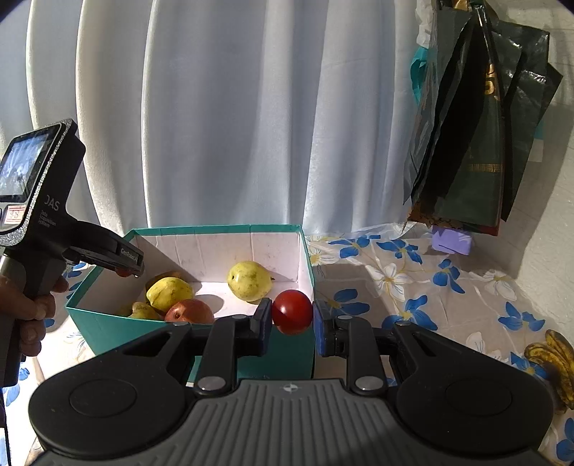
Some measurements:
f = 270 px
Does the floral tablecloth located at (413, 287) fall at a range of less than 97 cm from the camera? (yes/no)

Yes

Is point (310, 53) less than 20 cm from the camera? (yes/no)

No

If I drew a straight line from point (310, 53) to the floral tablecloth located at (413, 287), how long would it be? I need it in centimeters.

47.5 cm

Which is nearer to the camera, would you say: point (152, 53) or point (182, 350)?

Point (182, 350)

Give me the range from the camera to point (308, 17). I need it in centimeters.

37.4 cm

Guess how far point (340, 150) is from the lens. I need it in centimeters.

51.5 cm

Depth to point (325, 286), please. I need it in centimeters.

44.5 cm

